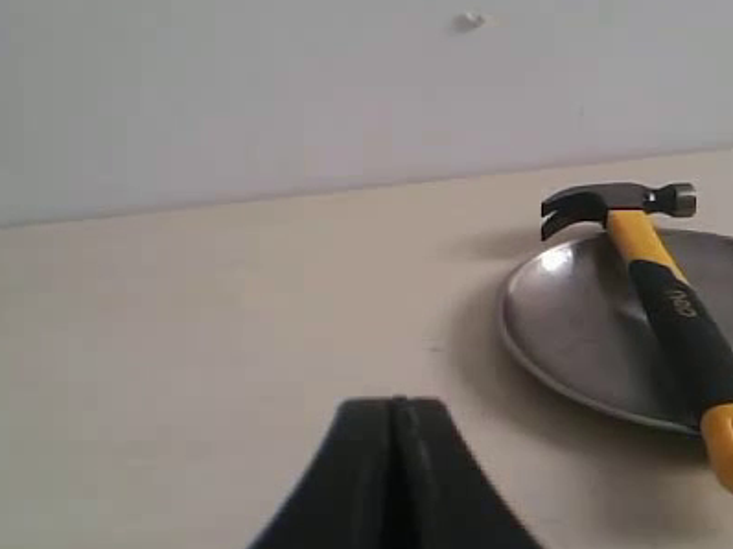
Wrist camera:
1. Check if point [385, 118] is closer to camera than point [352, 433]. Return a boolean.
False
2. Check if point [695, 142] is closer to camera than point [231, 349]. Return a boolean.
False
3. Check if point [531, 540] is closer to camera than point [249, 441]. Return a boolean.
True
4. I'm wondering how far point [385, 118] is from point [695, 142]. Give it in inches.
9.8
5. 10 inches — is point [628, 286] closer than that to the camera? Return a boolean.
False
